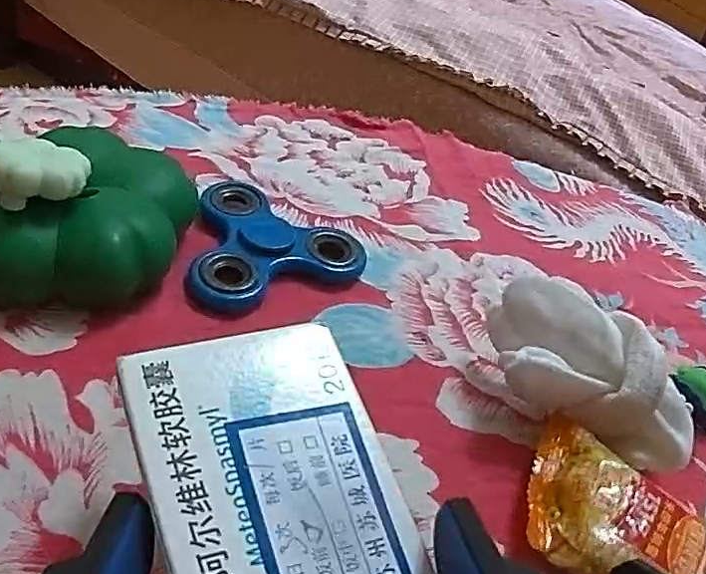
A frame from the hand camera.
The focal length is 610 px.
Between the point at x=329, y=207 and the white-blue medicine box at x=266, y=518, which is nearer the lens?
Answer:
the white-blue medicine box at x=266, y=518
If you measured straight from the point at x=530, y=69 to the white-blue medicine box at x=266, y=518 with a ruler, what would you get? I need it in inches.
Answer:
32.6 in
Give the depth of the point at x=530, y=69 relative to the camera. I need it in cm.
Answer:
80.7 cm
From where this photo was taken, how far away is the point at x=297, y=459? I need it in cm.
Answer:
11.6 cm
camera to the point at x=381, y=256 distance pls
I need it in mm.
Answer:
259 mm
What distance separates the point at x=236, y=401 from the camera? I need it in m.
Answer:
0.120 m
